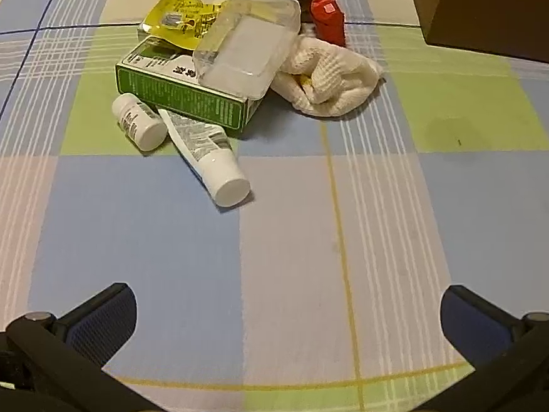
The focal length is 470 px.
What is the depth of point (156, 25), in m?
0.367
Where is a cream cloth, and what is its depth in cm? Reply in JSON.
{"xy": [326, 76], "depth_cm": 36.2}
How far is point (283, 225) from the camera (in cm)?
33.2
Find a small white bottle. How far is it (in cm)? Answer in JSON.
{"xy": [138, 120], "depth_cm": 34.3}
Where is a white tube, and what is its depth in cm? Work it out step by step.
Pixel: (208, 154)
Opposite edges: (188, 165), (228, 138)
Size in the image = √((228 − 188)² + (165 − 138)²) = 48 px
Physical size ≈ 3.6 cm
Distance = focal length × physical size / size in the image = 470 × 3.6 / 48 = 35.2 cm
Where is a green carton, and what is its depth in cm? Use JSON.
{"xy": [182, 88], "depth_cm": 35.3}
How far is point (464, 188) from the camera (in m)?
0.363
